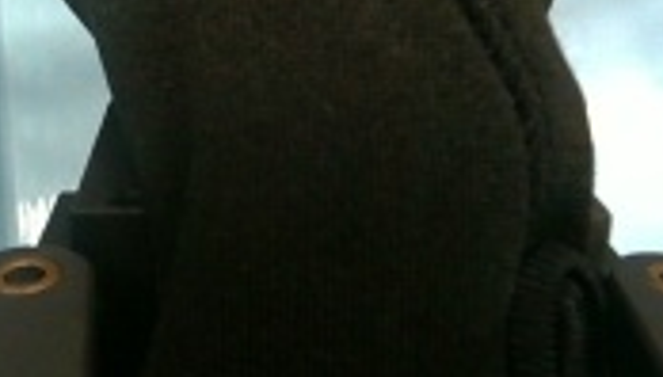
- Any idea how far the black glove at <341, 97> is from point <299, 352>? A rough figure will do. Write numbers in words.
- two centimetres
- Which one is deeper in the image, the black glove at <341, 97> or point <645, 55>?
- point <645, 55>
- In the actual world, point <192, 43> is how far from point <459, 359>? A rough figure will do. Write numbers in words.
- four centimetres
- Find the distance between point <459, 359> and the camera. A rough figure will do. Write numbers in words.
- seven centimetres
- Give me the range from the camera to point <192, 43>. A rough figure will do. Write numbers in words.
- seven centimetres
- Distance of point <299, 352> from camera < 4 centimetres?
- no
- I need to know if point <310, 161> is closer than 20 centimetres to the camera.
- yes
